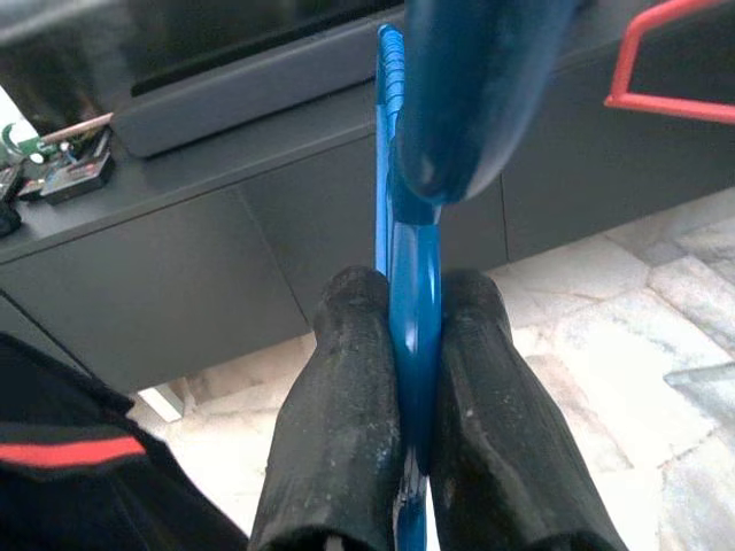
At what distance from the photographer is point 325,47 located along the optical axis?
0.704 m

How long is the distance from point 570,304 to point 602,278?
108 mm

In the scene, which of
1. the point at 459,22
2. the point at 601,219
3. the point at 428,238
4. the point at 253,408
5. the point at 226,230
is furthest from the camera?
the point at 253,408

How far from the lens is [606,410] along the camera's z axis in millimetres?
841

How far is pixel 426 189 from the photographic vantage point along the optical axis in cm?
6.8

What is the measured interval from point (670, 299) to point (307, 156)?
816mm

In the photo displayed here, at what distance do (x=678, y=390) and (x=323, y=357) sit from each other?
966 millimetres

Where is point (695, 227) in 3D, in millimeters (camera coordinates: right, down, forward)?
(763, -107, 1100)

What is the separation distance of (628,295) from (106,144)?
1.073m

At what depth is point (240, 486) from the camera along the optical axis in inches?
36.15

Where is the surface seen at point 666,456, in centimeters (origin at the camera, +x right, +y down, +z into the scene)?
(48.2, 30.0, 76.2)

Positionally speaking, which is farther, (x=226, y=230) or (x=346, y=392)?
(x=226, y=230)

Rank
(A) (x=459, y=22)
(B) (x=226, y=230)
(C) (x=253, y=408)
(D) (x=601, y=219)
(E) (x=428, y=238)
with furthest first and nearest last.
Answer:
(C) (x=253, y=408)
(D) (x=601, y=219)
(B) (x=226, y=230)
(E) (x=428, y=238)
(A) (x=459, y=22)

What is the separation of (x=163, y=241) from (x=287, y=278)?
7.68 inches

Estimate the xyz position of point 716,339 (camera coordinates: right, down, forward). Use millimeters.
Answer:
(653, 125, 885)

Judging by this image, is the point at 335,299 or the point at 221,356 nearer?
the point at 335,299

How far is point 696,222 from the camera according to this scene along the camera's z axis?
111.1 cm

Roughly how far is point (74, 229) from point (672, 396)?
0.999 m

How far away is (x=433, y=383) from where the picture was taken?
0.241ft

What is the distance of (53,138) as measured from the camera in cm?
82.9

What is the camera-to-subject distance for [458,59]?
50 mm

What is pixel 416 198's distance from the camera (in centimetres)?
7.0
